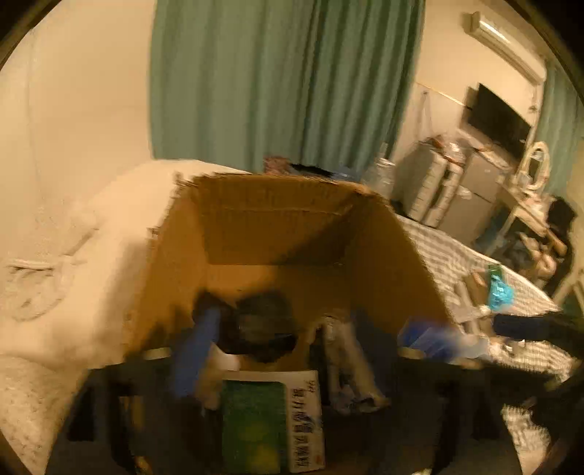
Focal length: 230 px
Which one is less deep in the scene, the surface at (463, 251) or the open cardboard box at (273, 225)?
The open cardboard box at (273, 225).
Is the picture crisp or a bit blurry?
A bit blurry
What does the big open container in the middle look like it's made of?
It looks like it's made of brown cardboard.
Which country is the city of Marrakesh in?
Morocco
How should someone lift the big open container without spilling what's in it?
Support it from underneath, keeping it level
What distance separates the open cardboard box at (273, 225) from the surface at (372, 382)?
0.230 meters.
